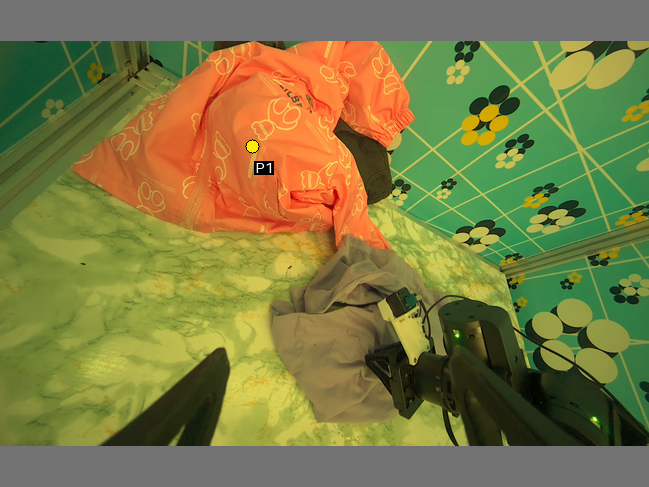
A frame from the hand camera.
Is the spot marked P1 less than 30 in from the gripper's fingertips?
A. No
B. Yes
B. Yes
